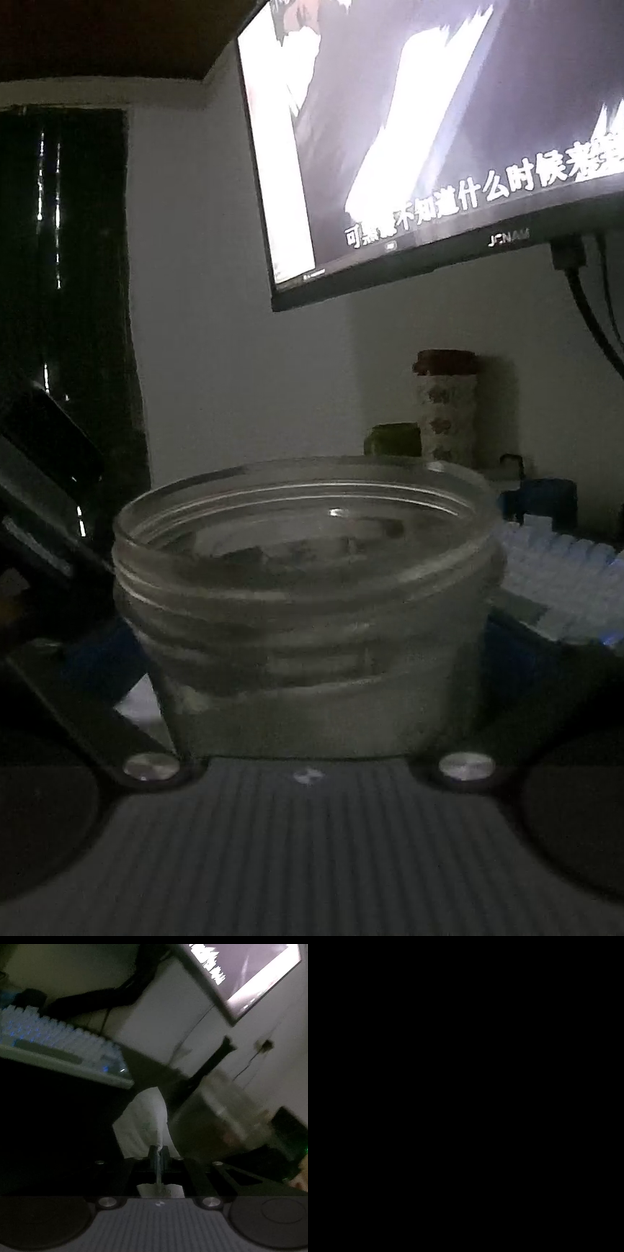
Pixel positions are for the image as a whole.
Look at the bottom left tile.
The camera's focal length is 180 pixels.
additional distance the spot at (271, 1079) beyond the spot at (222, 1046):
89 cm
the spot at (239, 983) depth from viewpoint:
29 cm
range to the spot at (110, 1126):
24 cm
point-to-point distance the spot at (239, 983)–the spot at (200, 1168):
39 cm
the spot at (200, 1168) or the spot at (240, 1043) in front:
the spot at (200, 1168)
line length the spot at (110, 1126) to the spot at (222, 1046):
57 cm
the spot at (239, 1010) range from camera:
36 cm
